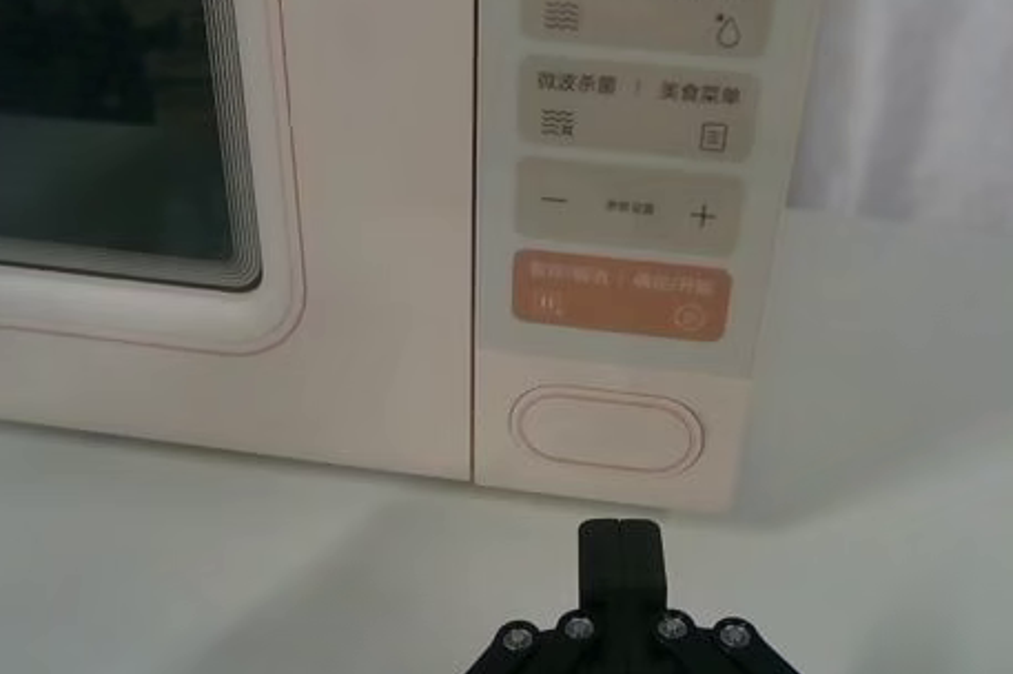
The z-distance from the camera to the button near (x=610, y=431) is 254 millimetres.
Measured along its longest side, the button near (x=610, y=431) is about 56 millimetres.
